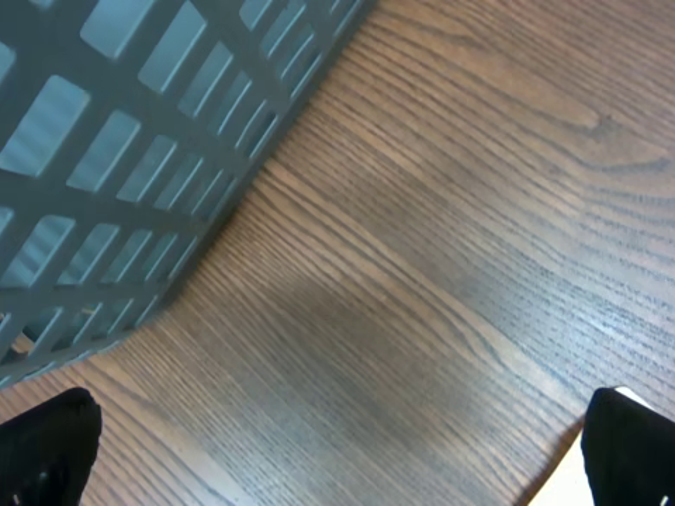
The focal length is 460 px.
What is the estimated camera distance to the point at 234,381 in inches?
10.49

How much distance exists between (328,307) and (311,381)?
4.3 centimetres

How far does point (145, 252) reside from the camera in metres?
0.190

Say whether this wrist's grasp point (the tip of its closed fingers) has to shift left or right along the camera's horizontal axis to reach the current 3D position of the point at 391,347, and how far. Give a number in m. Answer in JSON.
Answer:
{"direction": "right", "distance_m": 0.031}

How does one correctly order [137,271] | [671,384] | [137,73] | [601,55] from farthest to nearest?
[601,55] → [671,384] → [137,271] → [137,73]

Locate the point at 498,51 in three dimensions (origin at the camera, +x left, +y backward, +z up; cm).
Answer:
(-9.0, -25.6, 11.3)

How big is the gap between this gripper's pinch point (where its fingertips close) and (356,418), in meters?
0.167

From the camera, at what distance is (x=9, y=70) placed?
0.306 ft

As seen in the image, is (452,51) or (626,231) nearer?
(626,231)

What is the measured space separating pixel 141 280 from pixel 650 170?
0.258m

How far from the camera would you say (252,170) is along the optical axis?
24.4cm

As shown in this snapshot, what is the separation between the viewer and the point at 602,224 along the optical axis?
23.7cm

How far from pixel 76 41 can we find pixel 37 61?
1.0cm

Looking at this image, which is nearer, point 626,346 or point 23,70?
point 23,70

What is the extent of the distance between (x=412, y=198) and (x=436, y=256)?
35 mm

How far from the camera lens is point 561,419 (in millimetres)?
232

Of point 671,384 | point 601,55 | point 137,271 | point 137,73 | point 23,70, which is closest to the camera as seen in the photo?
point 23,70

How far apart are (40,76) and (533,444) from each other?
25.4cm

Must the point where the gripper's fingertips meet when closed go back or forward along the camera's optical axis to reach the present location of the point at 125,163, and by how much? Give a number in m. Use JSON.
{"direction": "forward", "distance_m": 0.048}

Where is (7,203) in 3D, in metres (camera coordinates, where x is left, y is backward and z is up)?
(0.082, -0.112, 0.012)

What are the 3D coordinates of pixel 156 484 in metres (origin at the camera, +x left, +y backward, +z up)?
(0.108, -0.270, -0.139)

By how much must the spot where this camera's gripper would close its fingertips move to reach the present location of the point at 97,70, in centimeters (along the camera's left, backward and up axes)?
(5.8, -1.7, 7.9)

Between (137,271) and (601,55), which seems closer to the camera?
(137,271)

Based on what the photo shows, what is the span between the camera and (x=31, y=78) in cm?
9.8

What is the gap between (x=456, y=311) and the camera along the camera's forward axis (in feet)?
0.810

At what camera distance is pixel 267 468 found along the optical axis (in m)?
0.258
